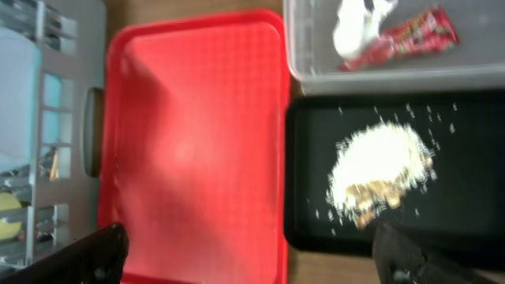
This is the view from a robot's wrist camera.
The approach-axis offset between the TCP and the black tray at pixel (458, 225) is 15.3cm.
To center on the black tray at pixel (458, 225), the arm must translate right.
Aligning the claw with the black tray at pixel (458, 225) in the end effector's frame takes 23.7cm right and 13.5cm down.
